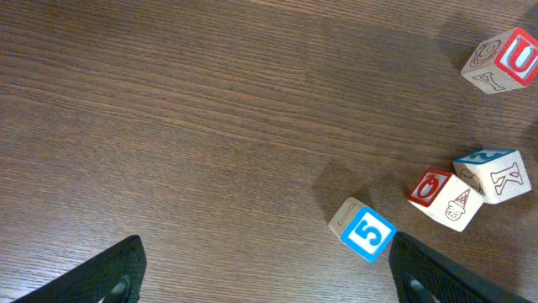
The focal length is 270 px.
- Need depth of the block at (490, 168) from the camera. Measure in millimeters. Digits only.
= 188
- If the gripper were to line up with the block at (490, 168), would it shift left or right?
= right
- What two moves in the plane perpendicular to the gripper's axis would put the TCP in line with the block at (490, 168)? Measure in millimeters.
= 155 to the right and 21 down
